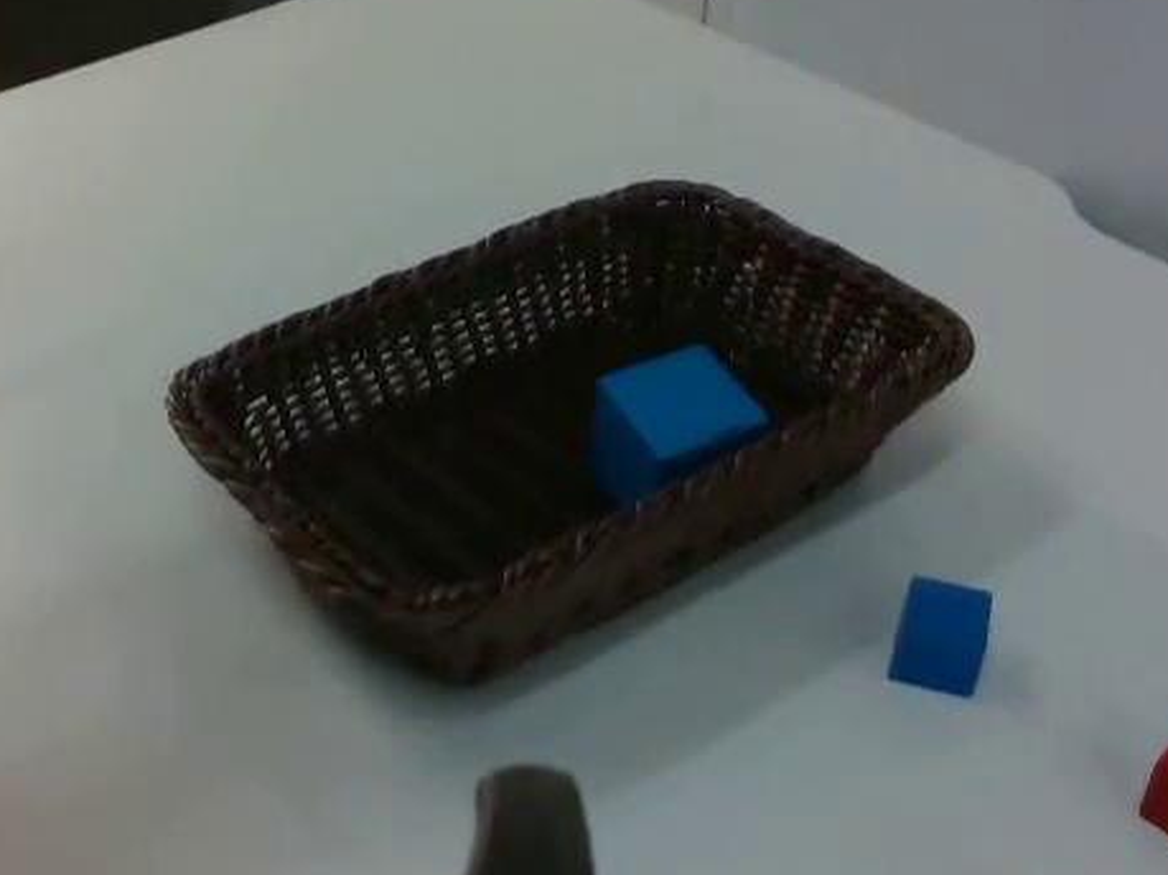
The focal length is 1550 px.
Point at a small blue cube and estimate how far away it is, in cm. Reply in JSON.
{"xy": [673, 410], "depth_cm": 59.7}
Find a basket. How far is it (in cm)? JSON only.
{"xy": [400, 428], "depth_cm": 67.8}
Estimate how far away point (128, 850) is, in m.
0.52
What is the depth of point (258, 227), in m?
0.84
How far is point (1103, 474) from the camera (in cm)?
66.3
